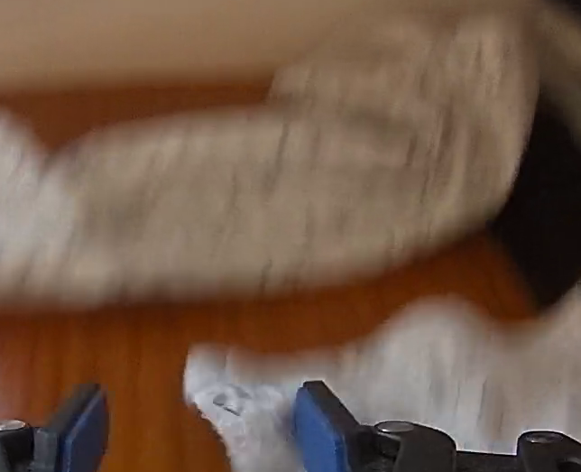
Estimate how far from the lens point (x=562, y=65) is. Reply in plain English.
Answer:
Approximately 35.5 centimeters.
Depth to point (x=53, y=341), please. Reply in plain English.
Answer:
Depth: 24.1 centimeters.
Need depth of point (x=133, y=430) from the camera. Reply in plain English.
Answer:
I'd say 21.7 centimeters.
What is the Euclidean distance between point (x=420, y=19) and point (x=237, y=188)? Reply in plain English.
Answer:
I get 16.8 centimeters.
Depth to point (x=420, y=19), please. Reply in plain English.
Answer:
I'd say 39.2 centimeters.
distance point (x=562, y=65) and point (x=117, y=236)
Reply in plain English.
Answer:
That's roughly 26.2 centimeters.
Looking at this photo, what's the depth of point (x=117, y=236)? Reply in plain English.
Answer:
About 24.8 centimeters.
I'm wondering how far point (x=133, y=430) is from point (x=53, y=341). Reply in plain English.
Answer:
~5.1 centimeters
